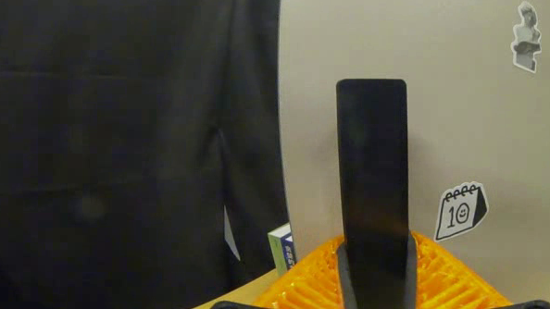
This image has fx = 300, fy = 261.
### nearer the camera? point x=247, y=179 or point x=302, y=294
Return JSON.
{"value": "point x=302, y=294"}

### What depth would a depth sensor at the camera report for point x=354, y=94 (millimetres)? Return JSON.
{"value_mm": 115}

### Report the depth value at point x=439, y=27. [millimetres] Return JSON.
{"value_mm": 131}

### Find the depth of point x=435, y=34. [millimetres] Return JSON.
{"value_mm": 132}

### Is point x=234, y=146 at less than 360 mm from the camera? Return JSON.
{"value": false}

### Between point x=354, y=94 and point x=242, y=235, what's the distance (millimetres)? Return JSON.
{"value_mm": 860}

